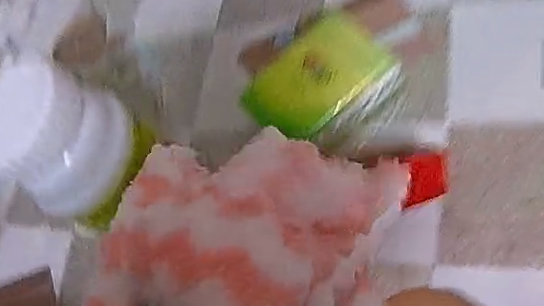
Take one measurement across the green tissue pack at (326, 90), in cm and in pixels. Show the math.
Actual size ~ 5.3 cm
Endpoints: (284, 48), (366, 130)
Size in pixels = sqrt((366 - 284)**2 + (130 - 48)**2) = 116 px
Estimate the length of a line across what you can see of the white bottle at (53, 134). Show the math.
Actual size ~ 5.0 cm
Endpoints: (23, 191), (82, 83)
Size in pixels = sqrt((82 - 23)**2 + (191 - 83)**2) = 123 px
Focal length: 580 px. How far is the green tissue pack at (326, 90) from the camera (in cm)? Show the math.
Distance = focal length * actual size / size in pixels = 580 * 5.3 / 116 = 26.5 cm
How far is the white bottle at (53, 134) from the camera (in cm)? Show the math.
Distance = focal length * actual size / size in pixels = 580 * 5.0 / 123 = 23.6 cm
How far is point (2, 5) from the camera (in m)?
0.481
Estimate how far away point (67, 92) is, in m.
0.222
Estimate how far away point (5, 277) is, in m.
0.339
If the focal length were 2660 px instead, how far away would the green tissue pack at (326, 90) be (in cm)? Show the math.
Distance = focal length * actual size / size in pixels = 2660 * 5.3 / 116 = 121.5 cm
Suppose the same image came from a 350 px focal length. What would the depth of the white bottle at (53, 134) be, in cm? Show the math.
Distance = focal length * actual size / size in pixels = 350 * 5.0 / 123 = 14.2 cm
